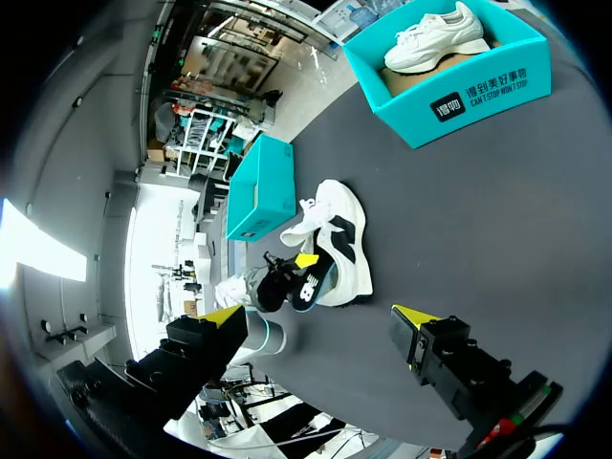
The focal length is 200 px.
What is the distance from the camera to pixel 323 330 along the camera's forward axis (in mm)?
500

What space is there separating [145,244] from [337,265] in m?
4.55

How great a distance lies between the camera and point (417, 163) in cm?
33.9

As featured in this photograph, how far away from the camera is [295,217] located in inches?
25.77

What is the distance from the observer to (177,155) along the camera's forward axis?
140.00 inches

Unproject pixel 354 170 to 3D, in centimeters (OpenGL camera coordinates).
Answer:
(8.6, 15.9, -46.8)

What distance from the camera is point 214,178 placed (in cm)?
415.9

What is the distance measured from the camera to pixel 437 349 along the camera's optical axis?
0.06m

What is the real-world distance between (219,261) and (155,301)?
69.8cm

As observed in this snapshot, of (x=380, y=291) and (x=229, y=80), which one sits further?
(x=229, y=80)

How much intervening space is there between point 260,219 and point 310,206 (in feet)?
0.89

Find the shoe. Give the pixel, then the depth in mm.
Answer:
[338, 239], 390 mm

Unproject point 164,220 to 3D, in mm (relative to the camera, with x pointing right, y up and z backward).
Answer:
(-3411, 338, -3486)

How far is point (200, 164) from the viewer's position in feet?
13.23

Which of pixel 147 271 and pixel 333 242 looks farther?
pixel 147 271

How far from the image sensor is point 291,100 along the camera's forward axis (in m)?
2.59

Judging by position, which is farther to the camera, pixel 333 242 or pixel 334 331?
pixel 334 331

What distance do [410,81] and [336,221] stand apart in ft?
1.26
